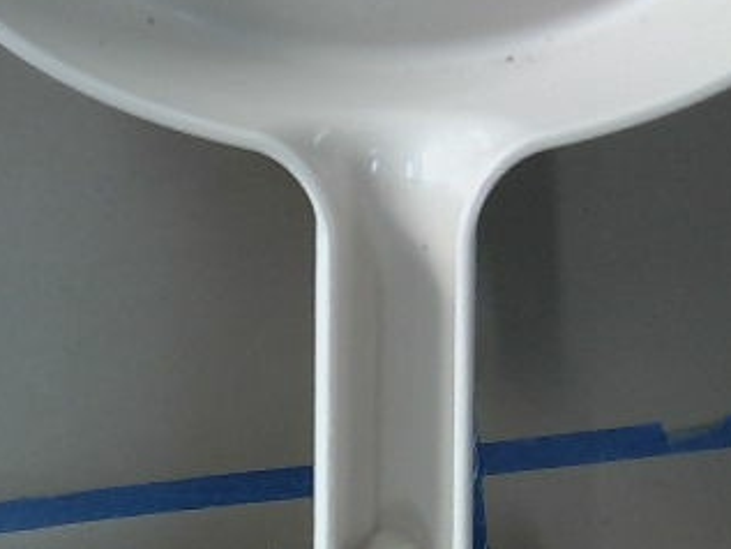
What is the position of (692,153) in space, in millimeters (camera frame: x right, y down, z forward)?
(79, -29, 266)

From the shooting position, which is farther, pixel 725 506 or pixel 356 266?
pixel 725 506

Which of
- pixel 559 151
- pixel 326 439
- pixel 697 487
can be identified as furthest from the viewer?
pixel 697 487

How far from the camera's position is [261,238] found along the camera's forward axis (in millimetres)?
266

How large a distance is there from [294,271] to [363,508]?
7.3cm

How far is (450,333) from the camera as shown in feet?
0.721

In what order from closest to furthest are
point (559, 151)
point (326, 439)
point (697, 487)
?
point (326, 439) → point (559, 151) → point (697, 487)

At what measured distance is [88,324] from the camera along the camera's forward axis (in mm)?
270

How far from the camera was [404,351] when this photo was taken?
0.220 meters

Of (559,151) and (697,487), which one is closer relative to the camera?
(559,151)

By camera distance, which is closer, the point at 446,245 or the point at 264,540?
the point at 446,245

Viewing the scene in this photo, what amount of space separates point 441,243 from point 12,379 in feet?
0.407

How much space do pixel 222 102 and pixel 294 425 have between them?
0.089m

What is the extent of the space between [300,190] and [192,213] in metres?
0.028

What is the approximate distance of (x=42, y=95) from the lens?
25.5cm

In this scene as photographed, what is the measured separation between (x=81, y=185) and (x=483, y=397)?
115mm

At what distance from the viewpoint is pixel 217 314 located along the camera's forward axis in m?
0.270

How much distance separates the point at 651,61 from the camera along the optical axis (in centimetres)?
24.0

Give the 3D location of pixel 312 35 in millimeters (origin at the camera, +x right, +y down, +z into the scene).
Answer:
(-13, -56, 253)

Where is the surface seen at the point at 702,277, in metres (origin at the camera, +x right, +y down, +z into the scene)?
(0.084, 0.001, 0.273)

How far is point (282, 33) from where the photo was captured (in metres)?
0.252

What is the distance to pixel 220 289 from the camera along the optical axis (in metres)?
0.269

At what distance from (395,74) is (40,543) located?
157mm
